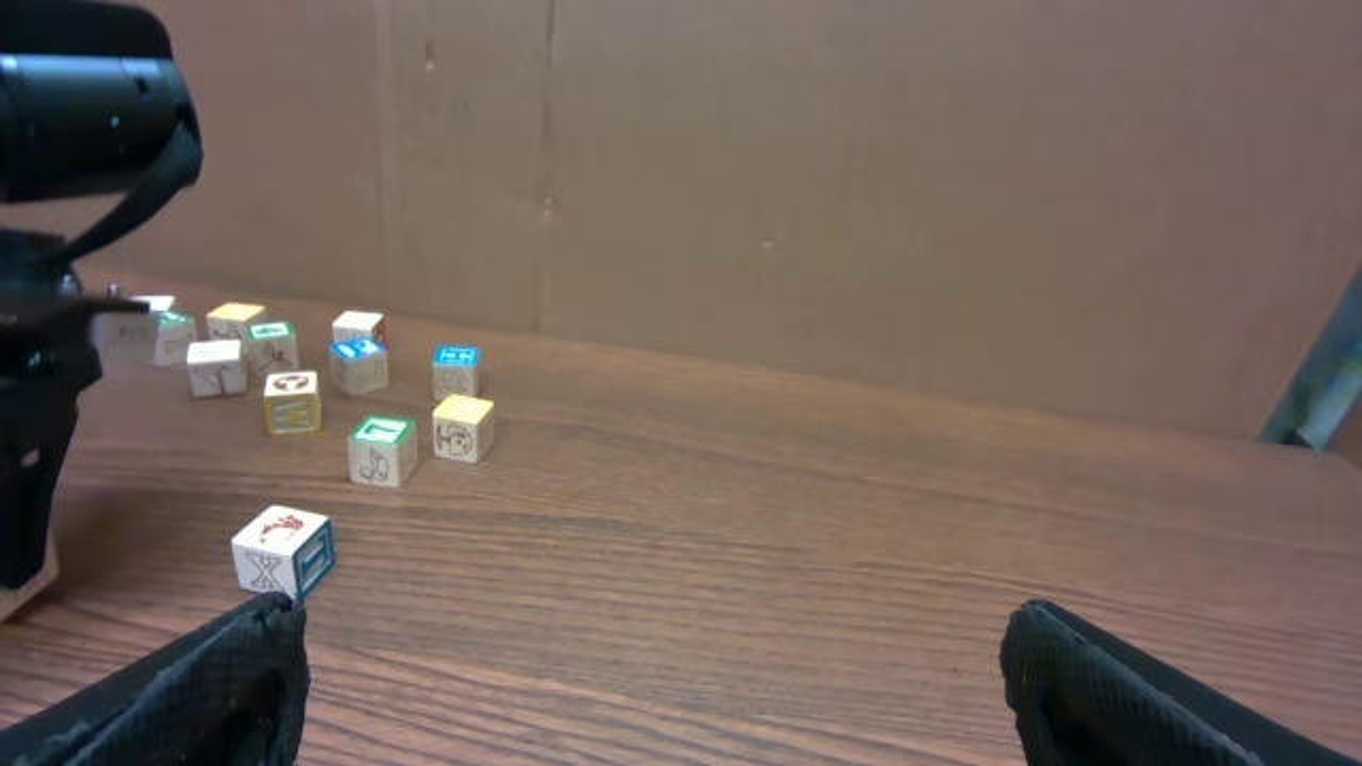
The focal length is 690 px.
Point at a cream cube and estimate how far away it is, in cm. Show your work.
Pixel: (216, 354)
Endpoints: (213, 342), (219, 395)
Size in pixels = sqrt((219 - 213)^2 + (395 - 342)^2) = 53 px
Real size: about 3.7 cm
Depth = focal length * real size / size in pixels = 690 * 3.7 / 53 = 48.2 cm
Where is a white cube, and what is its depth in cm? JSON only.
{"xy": [271, 339], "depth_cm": 50.1}
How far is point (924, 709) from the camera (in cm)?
31.3
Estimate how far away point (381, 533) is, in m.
0.375
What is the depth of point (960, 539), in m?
0.435
